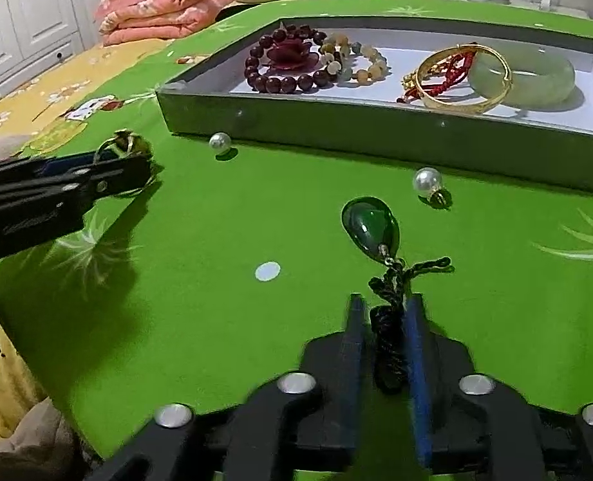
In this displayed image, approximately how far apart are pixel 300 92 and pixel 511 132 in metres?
0.16

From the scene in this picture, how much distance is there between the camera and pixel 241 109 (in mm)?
216

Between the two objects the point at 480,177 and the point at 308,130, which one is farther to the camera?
the point at 308,130

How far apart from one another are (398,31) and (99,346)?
1.019 feet

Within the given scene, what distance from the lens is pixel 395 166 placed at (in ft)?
0.61

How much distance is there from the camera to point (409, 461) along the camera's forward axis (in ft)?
0.31

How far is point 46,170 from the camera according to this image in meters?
0.20

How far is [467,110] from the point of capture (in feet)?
0.63

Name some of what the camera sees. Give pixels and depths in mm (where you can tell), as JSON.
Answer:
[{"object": "green teardrop pendant", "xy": [370, 224], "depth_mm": 152}, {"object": "grey tray", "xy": [401, 137], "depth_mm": 178}, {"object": "bangle", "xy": [124, 144]}]

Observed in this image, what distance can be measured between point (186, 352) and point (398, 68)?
0.798 ft

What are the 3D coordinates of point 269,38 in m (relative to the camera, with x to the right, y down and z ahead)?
(-0.028, -0.162, 0.294)

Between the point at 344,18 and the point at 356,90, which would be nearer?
the point at 356,90

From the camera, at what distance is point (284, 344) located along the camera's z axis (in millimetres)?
132

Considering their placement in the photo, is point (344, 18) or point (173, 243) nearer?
point (173, 243)

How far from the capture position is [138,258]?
179 millimetres

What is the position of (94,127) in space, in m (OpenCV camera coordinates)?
(-0.190, -0.096, 0.320)

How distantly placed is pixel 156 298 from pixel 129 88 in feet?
1.01

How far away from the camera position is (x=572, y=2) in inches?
36.45
